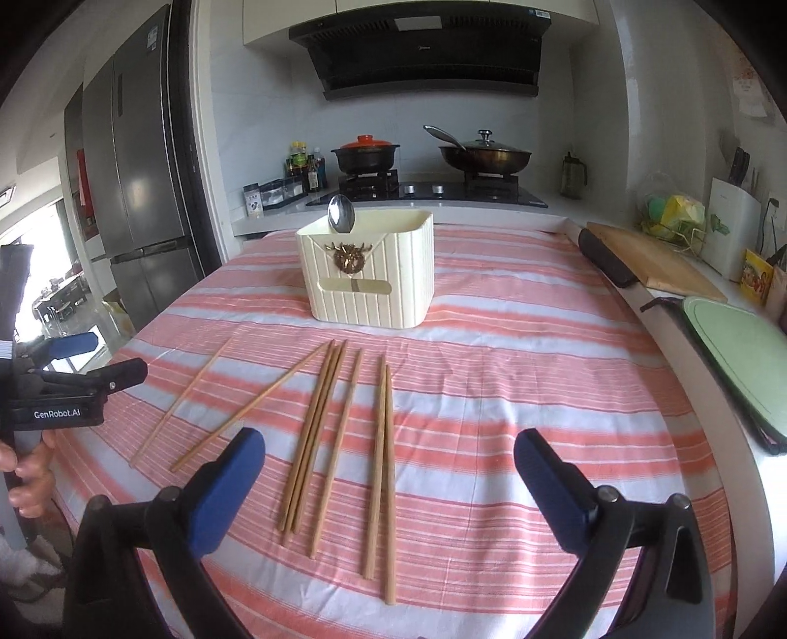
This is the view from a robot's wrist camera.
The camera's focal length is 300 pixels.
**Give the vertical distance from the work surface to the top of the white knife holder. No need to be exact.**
5in

